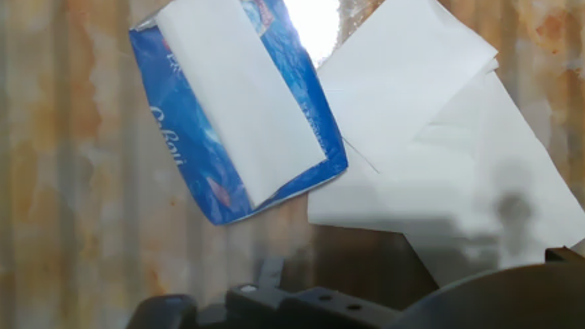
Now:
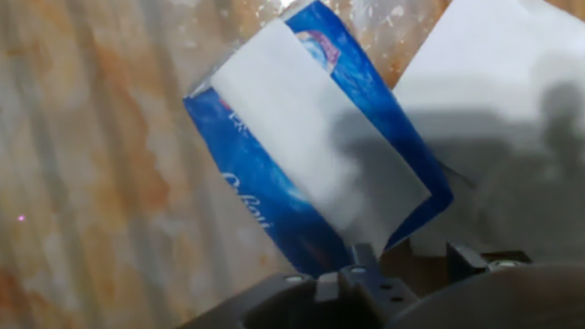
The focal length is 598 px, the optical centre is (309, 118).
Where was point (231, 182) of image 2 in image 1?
[156, 116]
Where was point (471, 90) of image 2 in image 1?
[385, 84]
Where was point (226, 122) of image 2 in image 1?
[163, 61]
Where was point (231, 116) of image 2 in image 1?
[169, 56]
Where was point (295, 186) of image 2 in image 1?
[212, 127]
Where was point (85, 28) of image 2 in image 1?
out of view
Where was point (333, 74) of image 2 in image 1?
[264, 36]
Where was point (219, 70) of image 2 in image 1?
[164, 9]
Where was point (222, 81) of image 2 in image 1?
[165, 20]
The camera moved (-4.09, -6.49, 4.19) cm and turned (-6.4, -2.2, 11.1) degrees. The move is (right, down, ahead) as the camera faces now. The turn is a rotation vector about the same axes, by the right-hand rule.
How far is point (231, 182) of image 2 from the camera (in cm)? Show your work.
Same point in image 1: (156, 116)
Lens distortion: small
Without the rotation = (156, 116) rotated by (6.4, 2.2, -11.1) degrees = (176, 77)
Disparity in y = 77 - 182 = -105 px
Pixels from centre = 77 - 118 = -41 px
Depth = (focal length × move down - pixels from centre × move ahead) / disparity = (598 × (-6.49) - (-41) × 4.19) / (-105) = (-3881.02 - (-171.79)) / (-105) = -3709.23 / (-105) = 35.3 cm
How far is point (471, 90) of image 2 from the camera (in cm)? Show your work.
Same point in image 1: (385, 84)
Lens distortion: small
Without the rotation = (385, 84) rotated by (6.4, 2.2, -11.1) degrees = (395, 0)
Disparity in y = 0 - 90 = -90 px
Pixels from centre = 0 - 118 = -118 px
Depth = (focal length × move down - pixels from centre × move ahead) / disparity = (598 × (-6.49) - (-118) × 4.19) / (-90) = (-3881.02 - (-494.42)) / (-90) = -3386.6 / (-90) = 37.6 cm
